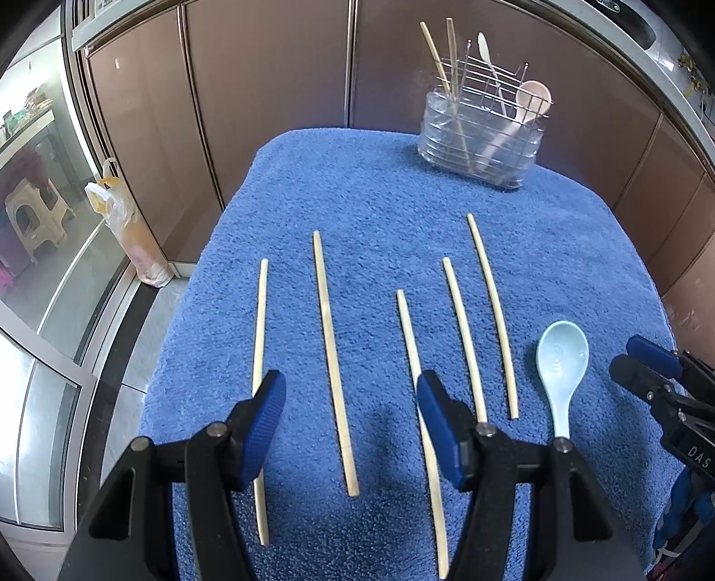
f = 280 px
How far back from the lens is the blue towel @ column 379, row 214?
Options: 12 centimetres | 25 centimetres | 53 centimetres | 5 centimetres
25 centimetres

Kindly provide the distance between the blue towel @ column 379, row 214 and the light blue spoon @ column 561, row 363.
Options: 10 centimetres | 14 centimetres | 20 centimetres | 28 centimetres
20 centimetres

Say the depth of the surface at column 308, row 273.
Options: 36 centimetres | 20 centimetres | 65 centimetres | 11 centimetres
20 centimetres

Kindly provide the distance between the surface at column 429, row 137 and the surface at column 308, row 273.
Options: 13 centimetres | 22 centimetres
22 centimetres

